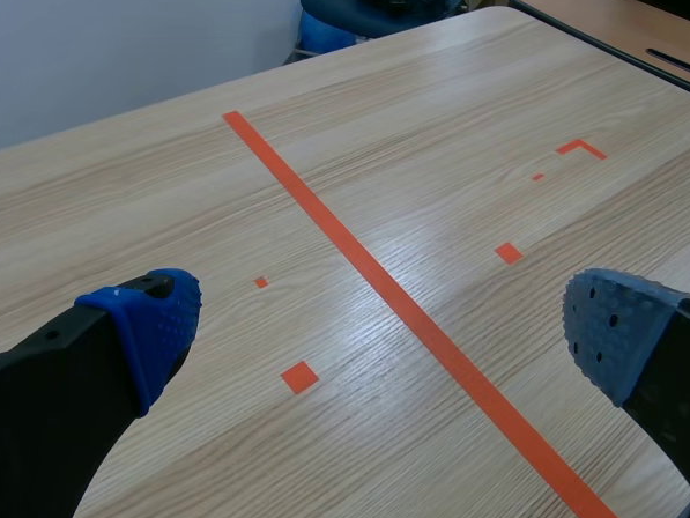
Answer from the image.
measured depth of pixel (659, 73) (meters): 0.63
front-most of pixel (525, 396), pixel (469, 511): pixel (469, 511)
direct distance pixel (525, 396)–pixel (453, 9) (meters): 1.48
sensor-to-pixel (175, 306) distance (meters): 0.10
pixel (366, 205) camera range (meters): 0.43
